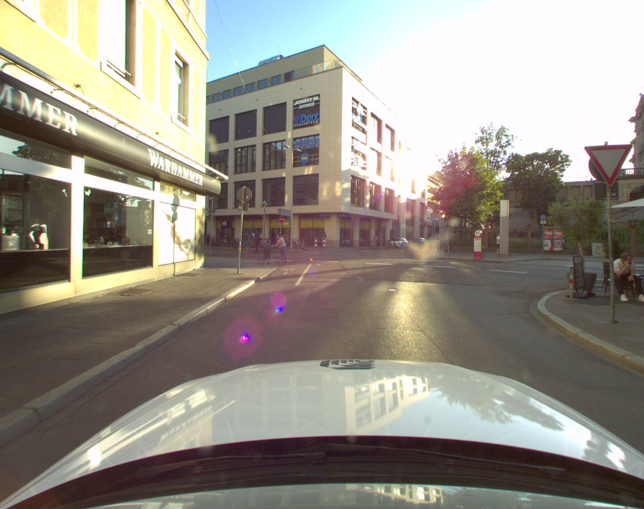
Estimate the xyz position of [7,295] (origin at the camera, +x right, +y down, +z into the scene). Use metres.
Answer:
(-5.01, 0.63, 5.75)

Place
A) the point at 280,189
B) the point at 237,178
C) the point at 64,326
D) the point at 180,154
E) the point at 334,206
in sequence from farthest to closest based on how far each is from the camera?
the point at 280,189 > the point at 237,178 > the point at 334,206 > the point at 180,154 > the point at 64,326

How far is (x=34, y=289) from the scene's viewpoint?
246 inches

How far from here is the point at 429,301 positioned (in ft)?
25.8

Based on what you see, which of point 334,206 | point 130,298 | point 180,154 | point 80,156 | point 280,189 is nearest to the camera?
point 80,156

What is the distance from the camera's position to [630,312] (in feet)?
21.4

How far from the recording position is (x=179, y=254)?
39.4 ft

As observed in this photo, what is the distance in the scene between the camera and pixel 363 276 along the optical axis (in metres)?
12.0

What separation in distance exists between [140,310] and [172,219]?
5384 millimetres

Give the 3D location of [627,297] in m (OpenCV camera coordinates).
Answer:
(7.88, 1.08, 8.19)

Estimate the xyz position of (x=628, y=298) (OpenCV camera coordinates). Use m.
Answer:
(7.75, 1.10, 8.01)

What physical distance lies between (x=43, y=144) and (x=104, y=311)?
333cm

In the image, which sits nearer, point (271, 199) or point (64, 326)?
point (64, 326)

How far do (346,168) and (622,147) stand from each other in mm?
30994

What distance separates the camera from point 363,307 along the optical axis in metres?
7.11

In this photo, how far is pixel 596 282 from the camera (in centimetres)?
1168

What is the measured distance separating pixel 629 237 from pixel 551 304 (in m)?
28.6

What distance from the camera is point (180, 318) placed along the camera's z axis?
6.21 meters

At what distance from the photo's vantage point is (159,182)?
34.3 feet

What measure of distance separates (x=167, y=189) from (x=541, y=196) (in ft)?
218

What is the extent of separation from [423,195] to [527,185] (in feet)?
64.4

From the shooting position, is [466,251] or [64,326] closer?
[64,326]

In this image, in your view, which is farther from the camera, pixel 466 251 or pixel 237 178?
pixel 237 178
